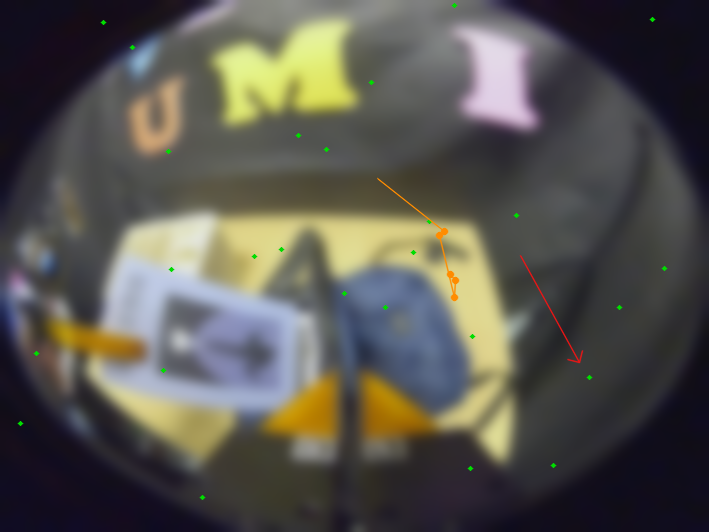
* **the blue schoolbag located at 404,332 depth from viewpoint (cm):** 37.1
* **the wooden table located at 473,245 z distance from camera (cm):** 56.8
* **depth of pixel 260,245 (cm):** 60.9
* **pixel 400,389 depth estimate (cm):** 31.2
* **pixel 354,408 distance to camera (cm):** 9.3
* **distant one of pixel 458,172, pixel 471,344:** pixel 458,172
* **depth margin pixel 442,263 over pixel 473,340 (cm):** 13.4
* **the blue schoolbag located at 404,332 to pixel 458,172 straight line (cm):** 41.1
